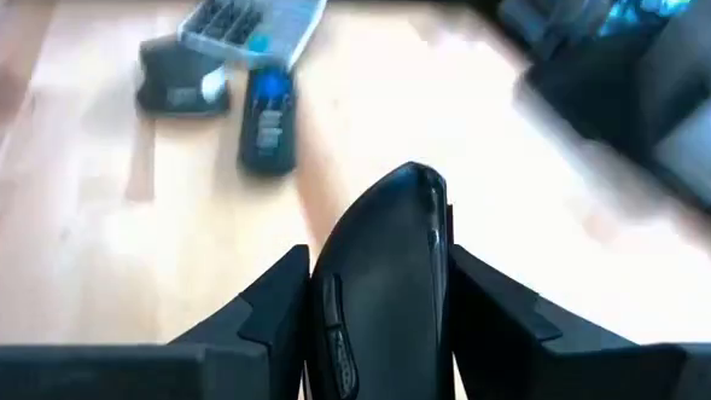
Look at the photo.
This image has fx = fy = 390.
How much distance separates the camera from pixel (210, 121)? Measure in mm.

320 millimeters.

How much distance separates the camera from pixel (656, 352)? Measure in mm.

42 millimeters.

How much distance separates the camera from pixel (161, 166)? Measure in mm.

277 millimeters.

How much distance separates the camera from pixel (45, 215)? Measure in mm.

231 millimeters.

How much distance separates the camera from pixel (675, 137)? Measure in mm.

375 millimeters.

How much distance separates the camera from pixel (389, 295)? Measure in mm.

81 millimeters.

